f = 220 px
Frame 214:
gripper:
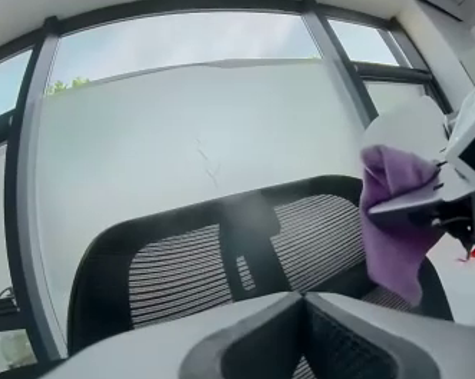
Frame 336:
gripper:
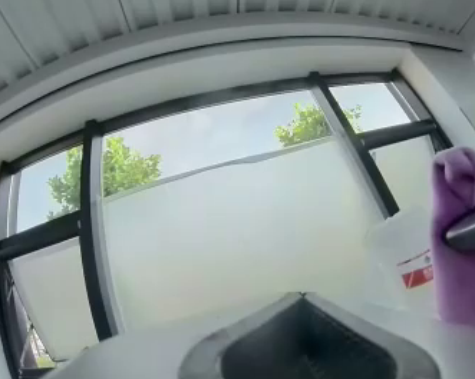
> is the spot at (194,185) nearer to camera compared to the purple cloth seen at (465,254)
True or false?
False
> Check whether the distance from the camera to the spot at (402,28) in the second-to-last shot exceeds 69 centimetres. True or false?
True
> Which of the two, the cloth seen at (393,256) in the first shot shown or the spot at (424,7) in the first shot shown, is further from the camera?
I think the spot at (424,7) in the first shot shown.
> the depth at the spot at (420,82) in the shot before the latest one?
Looks like 114.5 centimetres.
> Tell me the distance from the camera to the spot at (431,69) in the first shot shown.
Roughly 110.6 centimetres from the viewpoint.
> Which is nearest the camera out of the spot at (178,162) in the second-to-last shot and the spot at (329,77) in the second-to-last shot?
Closer: the spot at (178,162) in the second-to-last shot
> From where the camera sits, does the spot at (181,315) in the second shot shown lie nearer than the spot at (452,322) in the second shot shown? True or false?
False
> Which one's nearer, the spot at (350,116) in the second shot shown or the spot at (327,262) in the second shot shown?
The spot at (327,262) in the second shot shown is closest.
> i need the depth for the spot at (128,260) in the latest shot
Around 119.7 centimetres.
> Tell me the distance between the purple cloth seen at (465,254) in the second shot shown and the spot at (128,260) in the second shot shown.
Straight line: 139.5 centimetres.
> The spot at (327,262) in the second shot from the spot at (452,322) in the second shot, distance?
Straight line: 105.6 centimetres.
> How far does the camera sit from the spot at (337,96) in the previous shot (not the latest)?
It's 107.5 centimetres away.
